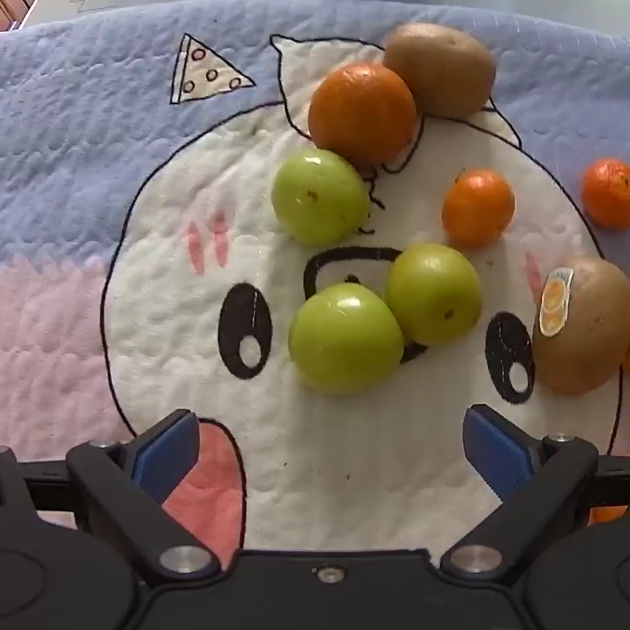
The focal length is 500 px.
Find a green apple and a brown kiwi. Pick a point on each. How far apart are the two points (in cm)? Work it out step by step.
Green apple: at (433, 293), depth ≈ 21.3 cm
Brown kiwi: at (578, 356), depth ≈ 20.7 cm
Difference across the image ≈ 7.5 cm
Depth difference = 21.3 - 20.7 = 0.6 cm
Total distance = √(difference across the image² + depth difference²) = √(7.5² + 0.6²) = 7.5 cm
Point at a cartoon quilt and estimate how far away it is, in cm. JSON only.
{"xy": [92, 269], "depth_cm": 25.5}
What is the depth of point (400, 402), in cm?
23.5
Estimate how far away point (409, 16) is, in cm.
29.6
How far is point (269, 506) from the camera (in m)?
0.221
